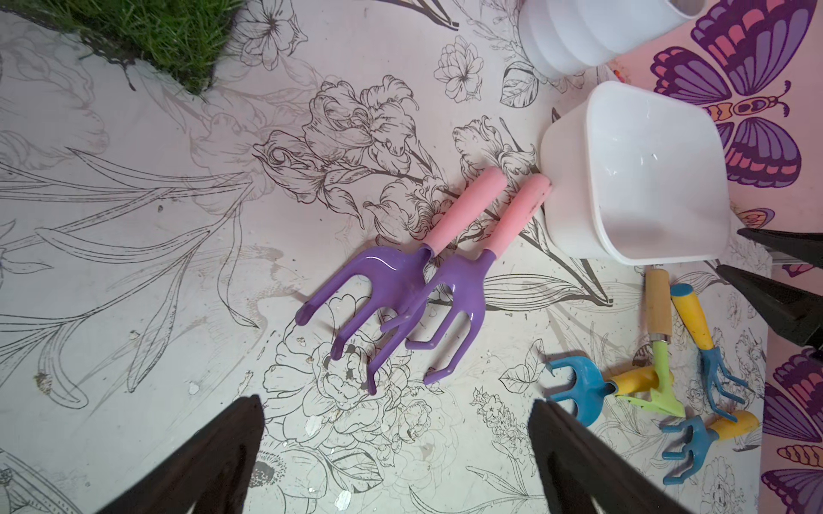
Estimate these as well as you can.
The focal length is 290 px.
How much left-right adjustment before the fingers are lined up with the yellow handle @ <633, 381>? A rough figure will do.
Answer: Just about 0.27 meters right.
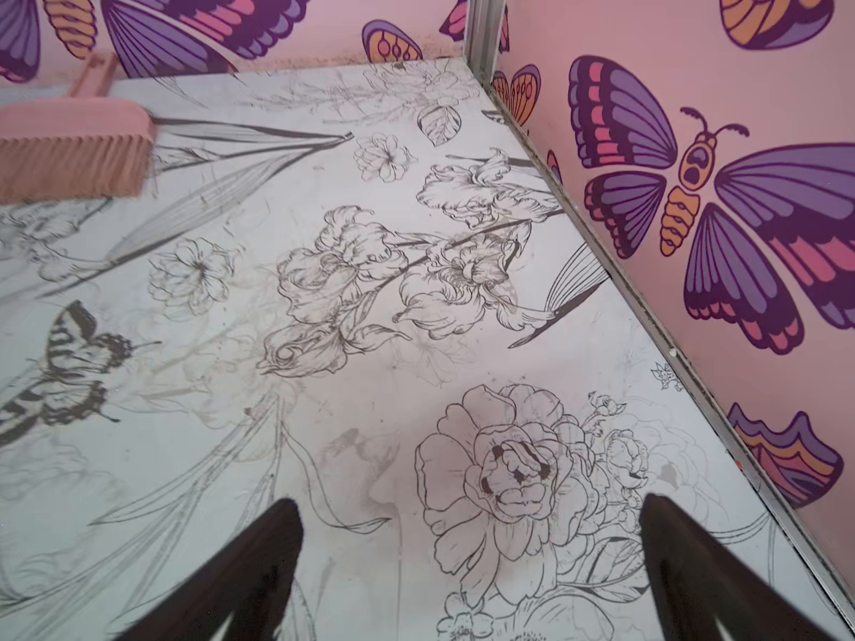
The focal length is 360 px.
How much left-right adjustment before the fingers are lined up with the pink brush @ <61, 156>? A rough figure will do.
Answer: Just about 0.32 meters left.
